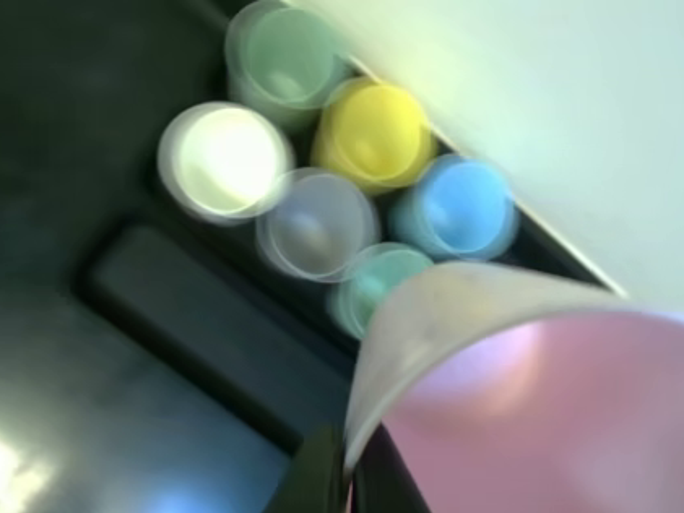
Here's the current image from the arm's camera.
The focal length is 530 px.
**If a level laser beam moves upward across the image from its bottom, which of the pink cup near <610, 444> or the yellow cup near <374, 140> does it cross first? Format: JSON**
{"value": "the pink cup"}

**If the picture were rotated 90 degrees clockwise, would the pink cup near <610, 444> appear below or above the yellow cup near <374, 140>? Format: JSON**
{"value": "below"}

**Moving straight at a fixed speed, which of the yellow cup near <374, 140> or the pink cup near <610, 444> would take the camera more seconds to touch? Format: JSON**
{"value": "the yellow cup"}

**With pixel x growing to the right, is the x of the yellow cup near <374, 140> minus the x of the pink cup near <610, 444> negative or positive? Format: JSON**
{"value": "negative"}

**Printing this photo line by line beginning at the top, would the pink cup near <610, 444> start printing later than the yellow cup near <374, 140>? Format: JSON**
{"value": "yes"}

